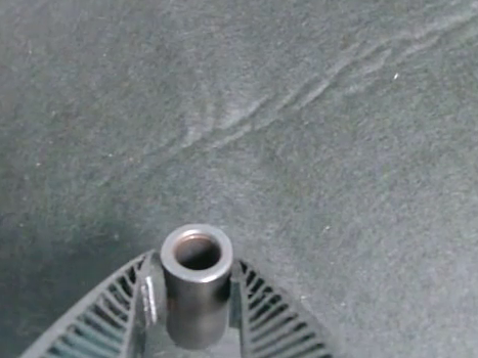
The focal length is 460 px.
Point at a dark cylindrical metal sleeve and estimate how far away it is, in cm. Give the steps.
Location: (196, 309)
Endpoints: (166, 286), (230, 286)
Apparent span = 230 − 166 = 64 px
True span ≈ 1.7 cm
Depth = focal length × true span / apparent span = 460 × 1.7 / 64 = 12.2 cm
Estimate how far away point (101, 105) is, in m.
0.209
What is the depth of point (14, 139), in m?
0.209
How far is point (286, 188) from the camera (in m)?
0.193
